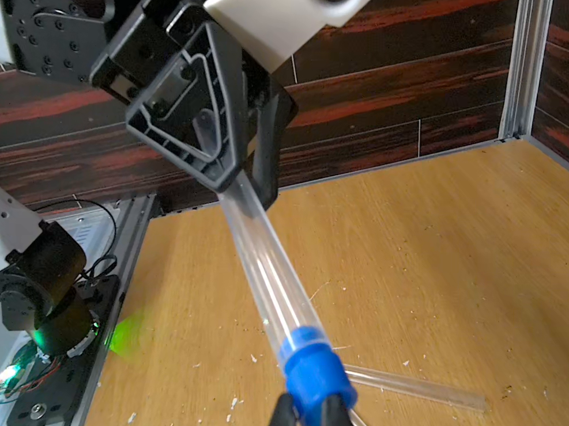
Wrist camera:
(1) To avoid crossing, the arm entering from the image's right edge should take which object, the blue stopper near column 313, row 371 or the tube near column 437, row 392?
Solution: the tube
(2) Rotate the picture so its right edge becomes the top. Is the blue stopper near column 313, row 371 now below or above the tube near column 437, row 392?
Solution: below
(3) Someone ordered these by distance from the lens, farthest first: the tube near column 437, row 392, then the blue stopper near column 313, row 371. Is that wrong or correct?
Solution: correct
